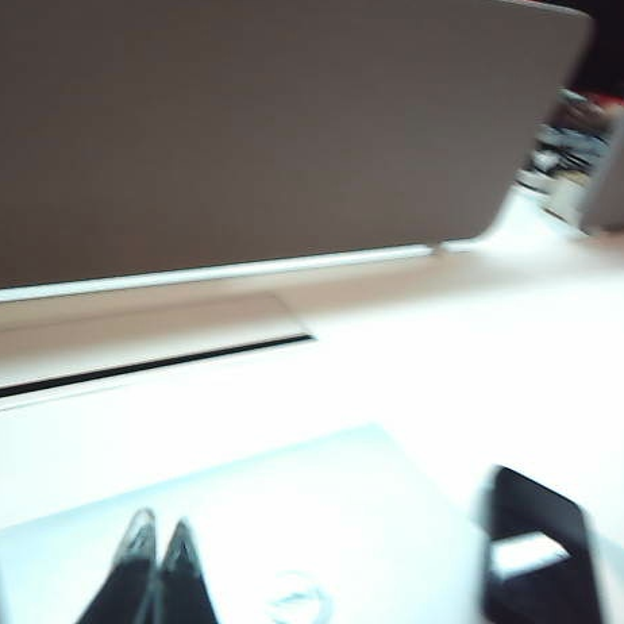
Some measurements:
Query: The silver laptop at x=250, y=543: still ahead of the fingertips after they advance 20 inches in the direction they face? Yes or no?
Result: No
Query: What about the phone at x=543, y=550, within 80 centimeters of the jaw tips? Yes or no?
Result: Yes
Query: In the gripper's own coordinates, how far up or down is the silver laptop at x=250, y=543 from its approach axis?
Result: Down by 10.2 inches
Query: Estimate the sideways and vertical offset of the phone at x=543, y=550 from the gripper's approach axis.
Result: Right by 9.3 inches and down by 11.3 inches
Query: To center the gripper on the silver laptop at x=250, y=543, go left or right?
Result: right
